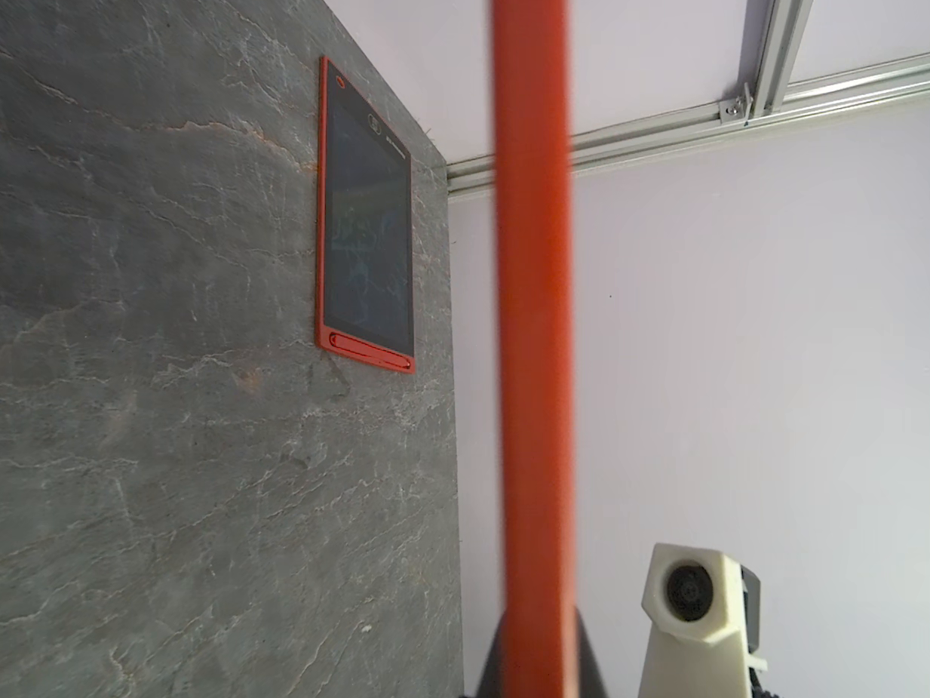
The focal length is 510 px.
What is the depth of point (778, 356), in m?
0.588
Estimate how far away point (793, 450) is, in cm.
57.1
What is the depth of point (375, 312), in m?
0.441
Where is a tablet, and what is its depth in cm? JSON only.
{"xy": [365, 167], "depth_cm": 44.8}
